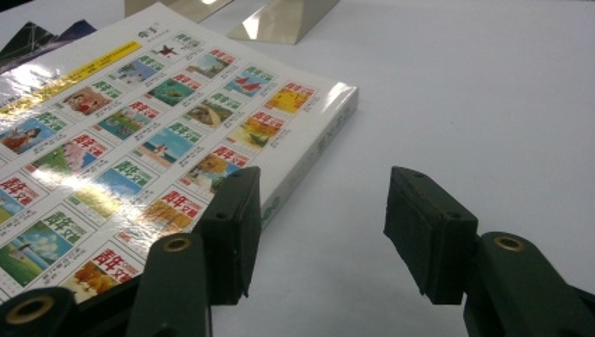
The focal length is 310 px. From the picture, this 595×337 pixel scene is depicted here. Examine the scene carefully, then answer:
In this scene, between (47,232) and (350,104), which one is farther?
(350,104)

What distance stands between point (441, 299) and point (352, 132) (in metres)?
0.142

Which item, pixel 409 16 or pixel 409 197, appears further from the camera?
pixel 409 16

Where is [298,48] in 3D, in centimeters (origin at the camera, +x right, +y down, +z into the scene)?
(0.1, -11.8, 29.6)

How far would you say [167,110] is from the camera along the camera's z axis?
0.631 ft

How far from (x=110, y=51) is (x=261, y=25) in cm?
17.2

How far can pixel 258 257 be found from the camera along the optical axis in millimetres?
147

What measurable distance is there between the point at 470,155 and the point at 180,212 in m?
0.167

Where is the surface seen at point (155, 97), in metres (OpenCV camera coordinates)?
(-0.093, -0.048, 0.198)

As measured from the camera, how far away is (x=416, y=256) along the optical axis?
8.0 cm

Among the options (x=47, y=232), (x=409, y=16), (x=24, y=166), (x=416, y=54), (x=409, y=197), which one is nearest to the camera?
(x=409, y=197)

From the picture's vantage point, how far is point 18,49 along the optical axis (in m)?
0.317

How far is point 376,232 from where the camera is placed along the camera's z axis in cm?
15.1

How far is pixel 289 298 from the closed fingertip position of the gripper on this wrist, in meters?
0.053

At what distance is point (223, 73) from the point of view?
0.711 feet

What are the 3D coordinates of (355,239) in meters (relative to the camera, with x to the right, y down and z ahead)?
(0.029, 0.034, 0.150)

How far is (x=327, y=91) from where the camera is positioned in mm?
206

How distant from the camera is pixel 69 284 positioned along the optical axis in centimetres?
12.4

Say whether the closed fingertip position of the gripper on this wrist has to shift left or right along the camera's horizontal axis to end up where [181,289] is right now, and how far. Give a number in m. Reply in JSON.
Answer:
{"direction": "left", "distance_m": 0.030}

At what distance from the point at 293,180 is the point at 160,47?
0.152 meters

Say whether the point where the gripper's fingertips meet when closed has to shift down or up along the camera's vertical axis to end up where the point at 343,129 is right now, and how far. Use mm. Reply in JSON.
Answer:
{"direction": "up", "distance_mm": 36}

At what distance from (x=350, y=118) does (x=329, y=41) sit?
12.6 cm

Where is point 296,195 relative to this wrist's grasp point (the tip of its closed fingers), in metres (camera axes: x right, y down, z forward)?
(-0.009, 0.006, 0.059)

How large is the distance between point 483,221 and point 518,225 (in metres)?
0.016

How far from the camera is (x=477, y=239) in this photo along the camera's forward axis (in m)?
0.068

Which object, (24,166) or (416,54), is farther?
(416,54)

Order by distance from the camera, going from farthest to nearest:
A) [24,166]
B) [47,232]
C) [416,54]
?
[416,54], [24,166], [47,232]
